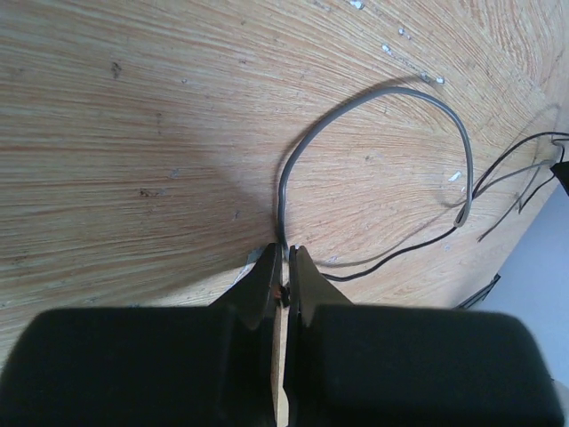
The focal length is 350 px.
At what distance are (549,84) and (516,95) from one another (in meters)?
0.066

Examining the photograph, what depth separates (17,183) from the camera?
0.076 m

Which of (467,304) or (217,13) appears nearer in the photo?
(217,13)

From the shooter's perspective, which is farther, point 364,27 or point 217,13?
point 364,27

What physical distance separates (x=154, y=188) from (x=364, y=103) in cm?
9.0

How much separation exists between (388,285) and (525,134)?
197 millimetres

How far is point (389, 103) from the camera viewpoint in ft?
0.501

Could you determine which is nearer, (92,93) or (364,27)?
(92,93)

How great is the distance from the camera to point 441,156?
22.1cm

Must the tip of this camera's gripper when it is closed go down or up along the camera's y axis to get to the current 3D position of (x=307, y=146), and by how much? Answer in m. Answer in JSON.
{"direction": "up", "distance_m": 0.044}

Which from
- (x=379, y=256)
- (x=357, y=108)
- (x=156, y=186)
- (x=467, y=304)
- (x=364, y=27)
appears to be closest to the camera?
(x=156, y=186)

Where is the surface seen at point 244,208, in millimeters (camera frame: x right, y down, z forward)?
(-15, -2, 128)

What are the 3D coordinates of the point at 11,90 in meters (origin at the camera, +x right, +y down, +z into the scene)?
(-0.053, -0.024, 0.067)

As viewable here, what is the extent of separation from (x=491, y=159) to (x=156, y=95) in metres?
0.294

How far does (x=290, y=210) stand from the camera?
0.147 meters

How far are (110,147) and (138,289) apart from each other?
51 mm

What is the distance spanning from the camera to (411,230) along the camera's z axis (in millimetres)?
256

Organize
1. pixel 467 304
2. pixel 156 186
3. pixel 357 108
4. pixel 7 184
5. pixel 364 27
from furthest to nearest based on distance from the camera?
pixel 467 304
pixel 357 108
pixel 364 27
pixel 156 186
pixel 7 184

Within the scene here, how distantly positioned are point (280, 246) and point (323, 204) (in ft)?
0.112

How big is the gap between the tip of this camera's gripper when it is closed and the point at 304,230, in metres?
0.022

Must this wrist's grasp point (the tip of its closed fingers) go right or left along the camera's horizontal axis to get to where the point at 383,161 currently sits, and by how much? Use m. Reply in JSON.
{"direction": "right", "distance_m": 0.056}

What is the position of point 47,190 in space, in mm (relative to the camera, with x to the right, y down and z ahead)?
(-55, -5, 80)

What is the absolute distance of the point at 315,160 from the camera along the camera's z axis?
0.140m

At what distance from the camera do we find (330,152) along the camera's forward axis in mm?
143

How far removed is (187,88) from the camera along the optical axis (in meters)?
0.090

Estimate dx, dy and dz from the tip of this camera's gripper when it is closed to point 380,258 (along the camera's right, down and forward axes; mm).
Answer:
(73, 13, 93)

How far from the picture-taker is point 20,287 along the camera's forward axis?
0.088m
